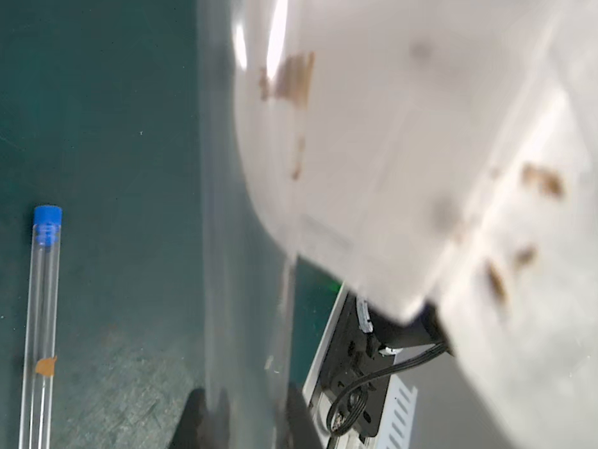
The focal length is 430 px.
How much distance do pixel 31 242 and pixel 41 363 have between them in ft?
0.21

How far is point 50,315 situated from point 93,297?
27 millimetres

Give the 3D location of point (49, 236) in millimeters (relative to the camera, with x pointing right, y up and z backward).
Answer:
(-145, -7, -234)

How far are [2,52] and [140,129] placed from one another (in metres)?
0.10

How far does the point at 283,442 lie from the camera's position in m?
0.08

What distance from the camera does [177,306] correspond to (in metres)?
0.29

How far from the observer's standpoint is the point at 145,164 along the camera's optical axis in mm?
305

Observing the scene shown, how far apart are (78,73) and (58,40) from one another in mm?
27

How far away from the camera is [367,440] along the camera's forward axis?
1.275 ft

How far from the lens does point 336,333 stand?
39.9 cm

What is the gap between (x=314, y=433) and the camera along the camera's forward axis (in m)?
0.09

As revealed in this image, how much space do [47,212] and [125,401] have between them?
0.11 meters

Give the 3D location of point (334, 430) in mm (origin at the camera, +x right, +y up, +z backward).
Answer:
(24, -149, -364)

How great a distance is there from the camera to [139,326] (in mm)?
270

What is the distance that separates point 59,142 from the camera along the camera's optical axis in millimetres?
261

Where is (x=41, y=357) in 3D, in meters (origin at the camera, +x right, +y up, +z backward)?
(-0.138, -0.067, -0.222)

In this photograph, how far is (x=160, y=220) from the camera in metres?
0.30
